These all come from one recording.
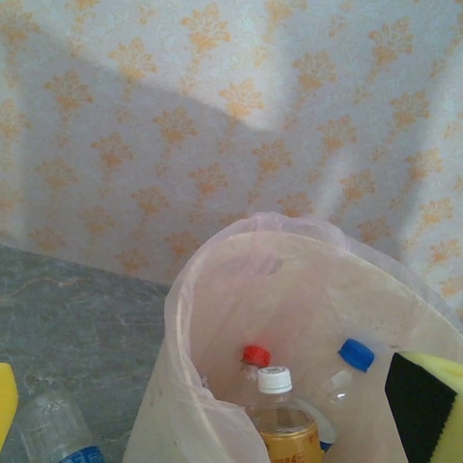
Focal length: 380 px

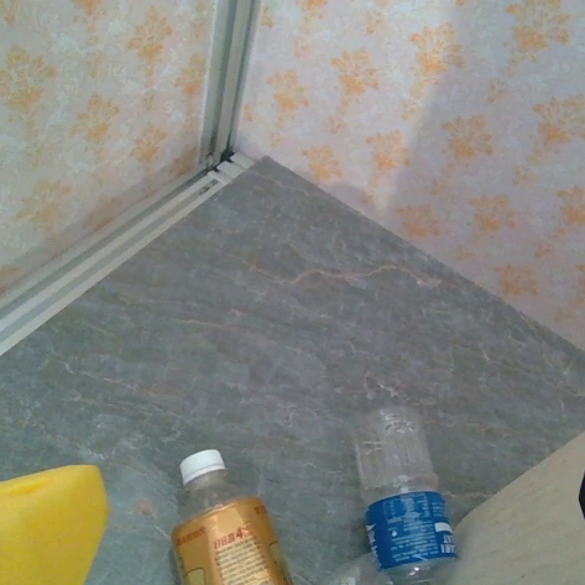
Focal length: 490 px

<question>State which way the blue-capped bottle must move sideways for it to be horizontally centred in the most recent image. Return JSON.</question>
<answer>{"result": "left"}</answer>
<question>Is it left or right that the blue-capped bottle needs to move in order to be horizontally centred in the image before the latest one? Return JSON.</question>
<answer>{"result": "right"}</answer>
